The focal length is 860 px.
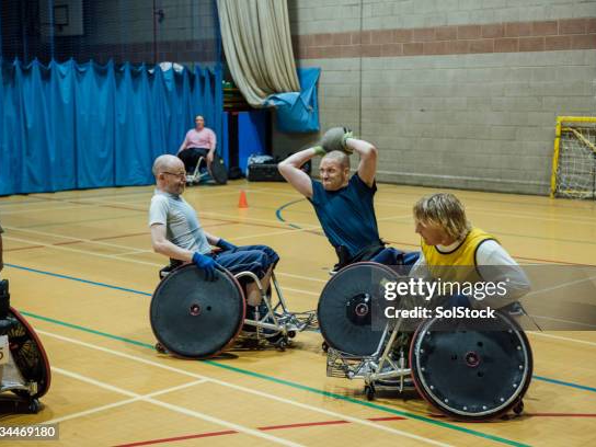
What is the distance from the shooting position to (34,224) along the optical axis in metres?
12.3

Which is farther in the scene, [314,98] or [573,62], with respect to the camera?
[314,98]

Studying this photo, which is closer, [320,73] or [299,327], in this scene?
[299,327]

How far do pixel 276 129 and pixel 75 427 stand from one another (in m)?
15.9

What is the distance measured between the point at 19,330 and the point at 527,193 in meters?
12.8

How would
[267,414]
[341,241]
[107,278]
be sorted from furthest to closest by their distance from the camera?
1. [107,278]
2. [341,241]
3. [267,414]

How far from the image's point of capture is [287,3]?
19131 mm

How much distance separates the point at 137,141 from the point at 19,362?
13.5m

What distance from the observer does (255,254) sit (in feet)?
19.3

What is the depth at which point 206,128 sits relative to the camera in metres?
18.0

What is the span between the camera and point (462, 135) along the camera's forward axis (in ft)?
55.0

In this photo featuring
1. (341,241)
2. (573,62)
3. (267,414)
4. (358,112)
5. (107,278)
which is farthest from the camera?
(358,112)

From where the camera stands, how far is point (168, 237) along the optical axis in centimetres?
605

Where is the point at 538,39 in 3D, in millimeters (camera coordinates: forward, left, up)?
(15506, -4339, 3311)

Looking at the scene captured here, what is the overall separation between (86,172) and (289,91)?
16.2 ft

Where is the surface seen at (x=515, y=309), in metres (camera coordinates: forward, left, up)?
(4.59, -1.16, -0.46)

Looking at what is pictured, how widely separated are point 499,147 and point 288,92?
5.14 metres

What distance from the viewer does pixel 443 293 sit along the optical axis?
451 centimetres

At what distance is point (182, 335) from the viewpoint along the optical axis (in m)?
5.68

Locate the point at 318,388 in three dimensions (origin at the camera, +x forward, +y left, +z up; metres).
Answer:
(5.12, -0.12, -0.98)

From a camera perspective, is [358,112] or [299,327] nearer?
[299,327]

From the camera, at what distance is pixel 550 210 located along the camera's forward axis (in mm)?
13776

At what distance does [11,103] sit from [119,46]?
2.66 metres
